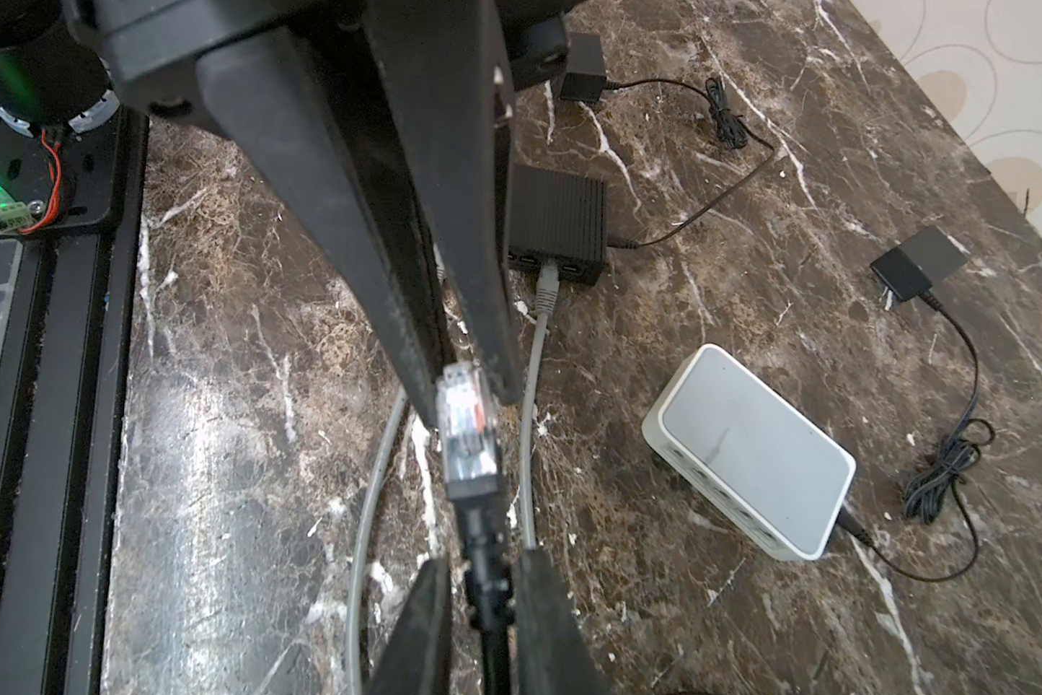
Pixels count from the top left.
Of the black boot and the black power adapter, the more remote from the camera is the black power adapter.
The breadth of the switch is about 7.5 cm.
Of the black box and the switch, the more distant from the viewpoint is the black box.
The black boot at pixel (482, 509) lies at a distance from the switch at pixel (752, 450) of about 23.7 cm.
